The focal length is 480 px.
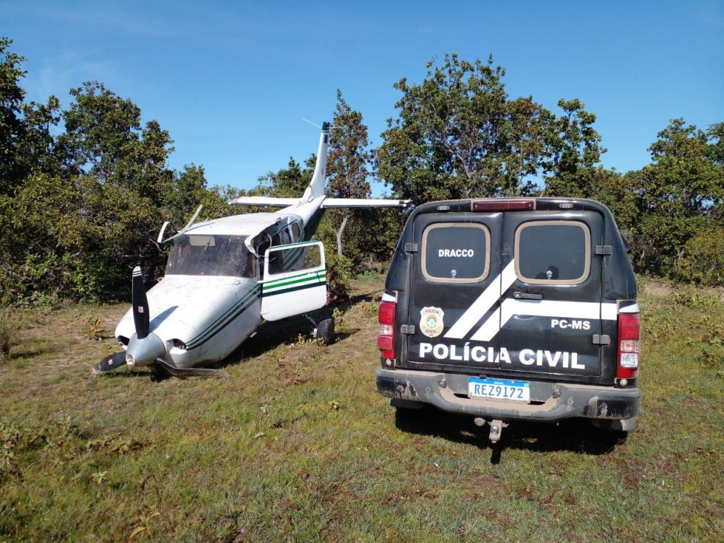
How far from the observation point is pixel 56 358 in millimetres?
7637

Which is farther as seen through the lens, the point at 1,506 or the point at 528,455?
the point at 528,455

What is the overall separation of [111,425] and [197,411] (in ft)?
2.83

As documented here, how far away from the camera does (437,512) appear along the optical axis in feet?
11.4

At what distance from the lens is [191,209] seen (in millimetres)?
18516

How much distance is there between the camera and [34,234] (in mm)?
11539

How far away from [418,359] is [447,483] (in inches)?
41.2

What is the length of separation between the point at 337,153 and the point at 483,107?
7370mm

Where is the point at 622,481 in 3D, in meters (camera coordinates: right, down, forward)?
(2.17, 1.75, 4.01)

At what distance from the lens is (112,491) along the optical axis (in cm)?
362

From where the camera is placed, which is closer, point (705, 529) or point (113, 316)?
point (705, 529)

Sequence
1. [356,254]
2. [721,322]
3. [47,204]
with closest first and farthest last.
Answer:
1. [721,322]
2. [47,204]
3. [356,254]

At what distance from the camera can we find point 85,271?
40.3 feet

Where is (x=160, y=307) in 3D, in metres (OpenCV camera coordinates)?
(-2.93, 0.53, 6.98)

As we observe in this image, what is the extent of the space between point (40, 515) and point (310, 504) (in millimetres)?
1823

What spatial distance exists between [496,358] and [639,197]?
2581 cm

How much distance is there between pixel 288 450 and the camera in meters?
4.45

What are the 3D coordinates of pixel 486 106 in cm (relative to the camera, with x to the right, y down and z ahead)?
(574, -759, 2211)

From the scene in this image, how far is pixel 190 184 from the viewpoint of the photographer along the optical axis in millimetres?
28828

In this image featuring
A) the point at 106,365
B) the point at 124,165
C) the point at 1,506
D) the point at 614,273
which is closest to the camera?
the point at 1,506

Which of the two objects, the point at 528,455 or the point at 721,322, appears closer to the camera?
the point at 528,455

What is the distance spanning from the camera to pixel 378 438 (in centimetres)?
480

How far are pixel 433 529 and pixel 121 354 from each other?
498 cm
